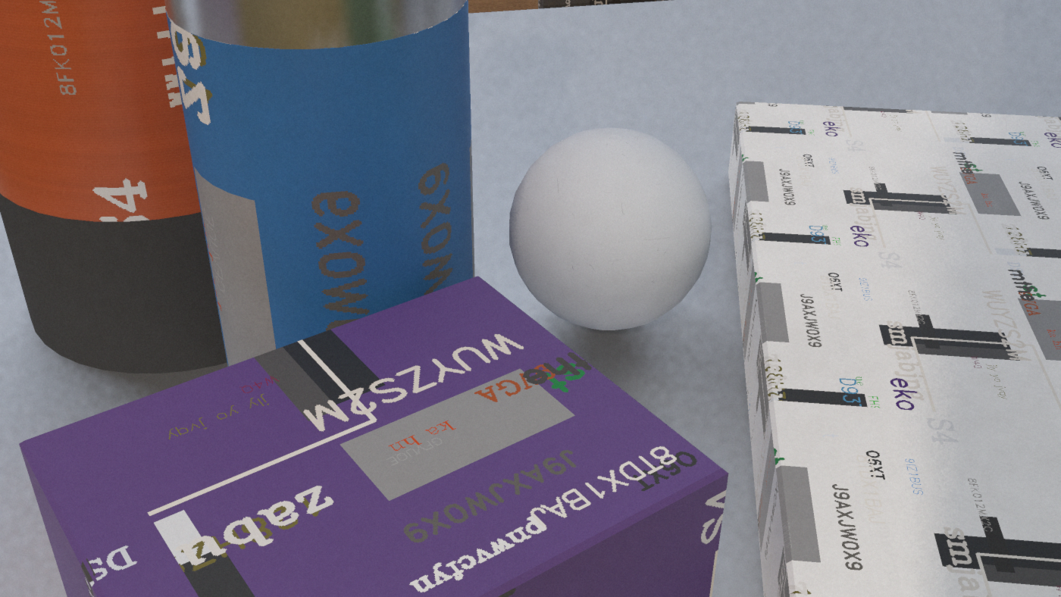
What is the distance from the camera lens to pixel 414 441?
0.550ft

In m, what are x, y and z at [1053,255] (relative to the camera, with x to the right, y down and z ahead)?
(0.120, -0.010, 0.259)

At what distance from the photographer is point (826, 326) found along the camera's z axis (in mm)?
234

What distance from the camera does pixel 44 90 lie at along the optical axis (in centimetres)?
22.2

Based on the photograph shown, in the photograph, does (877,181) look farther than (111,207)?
Yes

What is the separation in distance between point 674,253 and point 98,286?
12.7 centimetres

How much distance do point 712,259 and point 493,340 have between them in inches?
5.03

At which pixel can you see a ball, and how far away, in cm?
(610, 229), 24.4 cm

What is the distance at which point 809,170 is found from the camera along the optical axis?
295 mm

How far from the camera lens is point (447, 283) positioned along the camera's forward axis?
0.690 feet

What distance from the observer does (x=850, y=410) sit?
0.692ft

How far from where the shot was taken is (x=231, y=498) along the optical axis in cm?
15.7

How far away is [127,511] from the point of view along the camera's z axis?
0.508ft

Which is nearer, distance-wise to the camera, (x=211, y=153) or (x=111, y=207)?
(x=211, y=153)

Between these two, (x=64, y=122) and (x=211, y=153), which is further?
(x=64, y=122)

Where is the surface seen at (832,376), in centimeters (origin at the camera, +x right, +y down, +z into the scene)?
(5.9, 1.5, 22.0)

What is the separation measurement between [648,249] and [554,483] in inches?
3.77

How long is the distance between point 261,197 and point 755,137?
16.5 centimetres
